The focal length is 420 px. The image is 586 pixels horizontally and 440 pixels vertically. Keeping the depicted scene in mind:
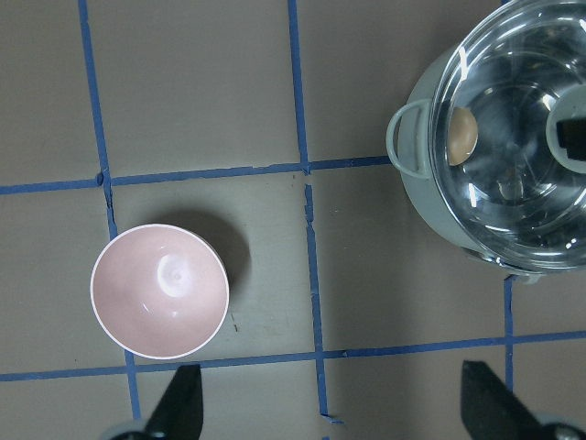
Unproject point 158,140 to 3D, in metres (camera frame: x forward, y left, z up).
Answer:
(0.504, 0.162, 0.096)

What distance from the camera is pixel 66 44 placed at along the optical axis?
1.603ft

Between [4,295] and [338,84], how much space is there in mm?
485

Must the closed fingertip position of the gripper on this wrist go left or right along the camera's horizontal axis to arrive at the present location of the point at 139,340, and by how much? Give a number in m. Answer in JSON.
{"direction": "left", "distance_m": 0.186}

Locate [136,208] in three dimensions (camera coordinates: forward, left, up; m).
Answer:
(0.515, 0.192, 0.016)

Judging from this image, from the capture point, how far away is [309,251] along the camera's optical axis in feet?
1.713

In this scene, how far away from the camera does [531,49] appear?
1.427 feet

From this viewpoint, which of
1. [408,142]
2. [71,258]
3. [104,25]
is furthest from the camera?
[71,258]

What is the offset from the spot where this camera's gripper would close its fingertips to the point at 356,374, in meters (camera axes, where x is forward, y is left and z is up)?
(0.382, -0.066, -0.138)

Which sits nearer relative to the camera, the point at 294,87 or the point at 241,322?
the point at 294,87

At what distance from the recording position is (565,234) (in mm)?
438

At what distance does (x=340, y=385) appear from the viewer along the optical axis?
54.4 centimetres

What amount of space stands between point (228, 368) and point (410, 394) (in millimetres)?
236

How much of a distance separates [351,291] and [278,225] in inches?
4.81

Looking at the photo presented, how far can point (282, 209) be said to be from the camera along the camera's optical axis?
51.5 centimetres

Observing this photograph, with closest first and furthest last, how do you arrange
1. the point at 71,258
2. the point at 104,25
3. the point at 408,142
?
the point at 408,142
the point at 104,25
the point at 71,258

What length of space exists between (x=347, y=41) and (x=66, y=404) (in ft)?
1.876

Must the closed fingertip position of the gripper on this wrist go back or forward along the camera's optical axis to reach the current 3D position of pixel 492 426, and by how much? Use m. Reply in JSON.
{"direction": "back", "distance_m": 0.038}

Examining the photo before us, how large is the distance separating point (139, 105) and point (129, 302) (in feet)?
0.763

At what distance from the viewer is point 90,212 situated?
515mm

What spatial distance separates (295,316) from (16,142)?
0.395m

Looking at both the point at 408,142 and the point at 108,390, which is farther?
the point at 108,390

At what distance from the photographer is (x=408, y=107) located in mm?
381

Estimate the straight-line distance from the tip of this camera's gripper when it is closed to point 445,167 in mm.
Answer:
271

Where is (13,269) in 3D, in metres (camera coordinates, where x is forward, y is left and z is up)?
(0.523, 0.349, -0.059)

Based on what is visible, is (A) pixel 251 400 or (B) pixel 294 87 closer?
(B) pixel 294 87

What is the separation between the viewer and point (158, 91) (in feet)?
1.628
